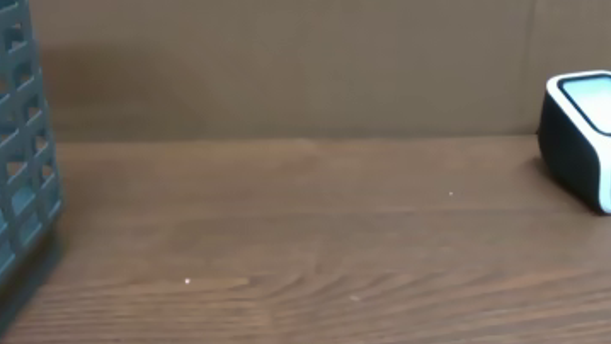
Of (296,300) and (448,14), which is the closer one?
(296,300)

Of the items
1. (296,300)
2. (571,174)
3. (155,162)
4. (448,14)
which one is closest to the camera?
(296,300)

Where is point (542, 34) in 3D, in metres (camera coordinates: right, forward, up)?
(0.247, 0.557, 0.144)

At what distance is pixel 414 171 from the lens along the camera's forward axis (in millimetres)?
543

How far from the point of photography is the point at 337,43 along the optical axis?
0.596 m

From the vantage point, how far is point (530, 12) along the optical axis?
550 millimetres

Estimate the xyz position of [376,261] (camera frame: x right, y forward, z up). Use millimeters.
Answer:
(54, 411, -67)

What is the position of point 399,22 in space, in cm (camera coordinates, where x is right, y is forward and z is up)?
(9.8, 57.6, 15.4)

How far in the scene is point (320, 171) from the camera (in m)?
0.558

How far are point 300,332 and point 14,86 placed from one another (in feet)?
0.762

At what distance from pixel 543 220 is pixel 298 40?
315 mm

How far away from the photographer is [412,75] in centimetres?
59.7

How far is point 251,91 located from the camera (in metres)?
0.633

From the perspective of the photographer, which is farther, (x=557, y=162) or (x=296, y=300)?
(x=557, y=162)

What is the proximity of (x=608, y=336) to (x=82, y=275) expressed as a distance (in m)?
0.370

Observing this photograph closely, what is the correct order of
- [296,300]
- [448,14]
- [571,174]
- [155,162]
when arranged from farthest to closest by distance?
[155,162], [448,14], [571,174], [296,300]

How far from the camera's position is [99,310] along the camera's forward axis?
1.284ft

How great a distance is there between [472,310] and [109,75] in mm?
478

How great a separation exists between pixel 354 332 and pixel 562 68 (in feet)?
1.292

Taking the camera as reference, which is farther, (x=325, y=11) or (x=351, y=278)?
(x=325, y=11)

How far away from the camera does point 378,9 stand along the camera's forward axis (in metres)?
0.574

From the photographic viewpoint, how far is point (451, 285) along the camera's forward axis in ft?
1.237

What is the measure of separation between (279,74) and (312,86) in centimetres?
3.7
